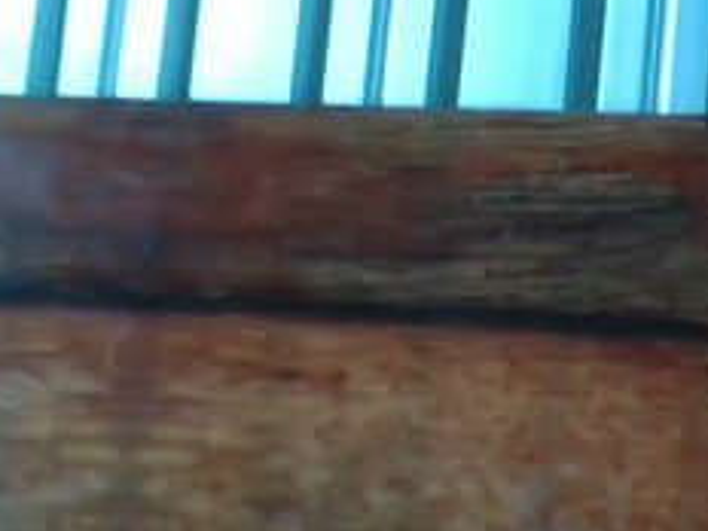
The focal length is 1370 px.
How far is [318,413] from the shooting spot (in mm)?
390

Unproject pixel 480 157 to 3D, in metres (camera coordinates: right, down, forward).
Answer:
(0.035, -0.030, 0.385)

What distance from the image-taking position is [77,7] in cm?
42.0

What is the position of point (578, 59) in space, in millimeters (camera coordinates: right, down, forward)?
(63, -58, 382)

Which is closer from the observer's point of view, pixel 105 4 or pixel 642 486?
pixel 642 486

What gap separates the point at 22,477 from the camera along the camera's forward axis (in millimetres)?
410

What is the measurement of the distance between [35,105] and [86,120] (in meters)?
0.017

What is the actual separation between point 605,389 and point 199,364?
11.5 cm

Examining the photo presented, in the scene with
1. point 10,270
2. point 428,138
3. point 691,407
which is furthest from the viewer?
point 10,270

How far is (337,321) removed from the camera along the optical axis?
0.391 m

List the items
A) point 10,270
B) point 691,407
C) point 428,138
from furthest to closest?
point 10,270, point 428,138, point 691,407

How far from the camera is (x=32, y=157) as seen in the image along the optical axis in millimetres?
418

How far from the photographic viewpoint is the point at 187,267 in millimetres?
403

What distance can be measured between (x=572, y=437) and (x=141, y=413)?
0.400 feet

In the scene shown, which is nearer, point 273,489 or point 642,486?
point 642,486

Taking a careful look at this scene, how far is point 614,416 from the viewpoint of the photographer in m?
0.370

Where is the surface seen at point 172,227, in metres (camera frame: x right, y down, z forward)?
(-0.051, -0.011, 0.405)

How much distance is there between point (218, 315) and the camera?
400mm

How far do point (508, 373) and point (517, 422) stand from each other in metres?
0.014

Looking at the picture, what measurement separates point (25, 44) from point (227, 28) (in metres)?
0.061

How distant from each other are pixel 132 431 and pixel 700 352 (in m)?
0.161

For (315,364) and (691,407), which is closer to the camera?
(691,407)

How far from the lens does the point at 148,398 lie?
40.3cm
